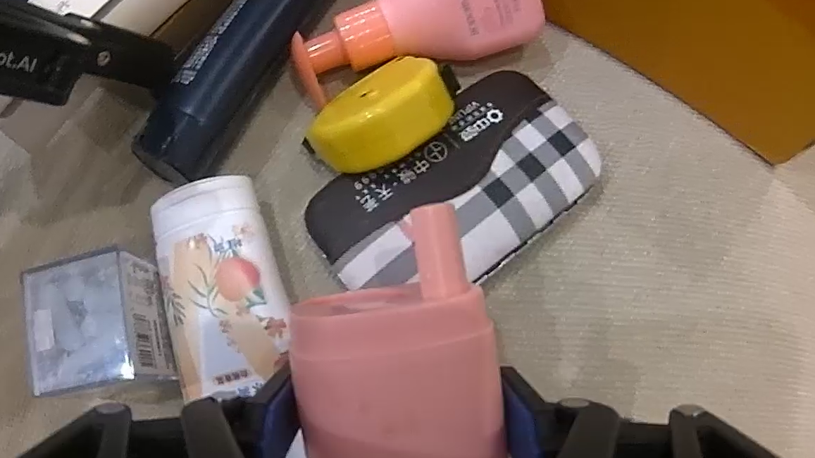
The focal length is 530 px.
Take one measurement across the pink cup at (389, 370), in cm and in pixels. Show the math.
Physical size: about 4.4 cm
Endpoints: (292, 381), (498, 359)
Size in the image = sqrt((498 - 292)^2 + (381 - 359)^2) = 207 px
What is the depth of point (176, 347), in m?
0.171
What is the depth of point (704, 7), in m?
0.158
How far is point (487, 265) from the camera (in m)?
0.175
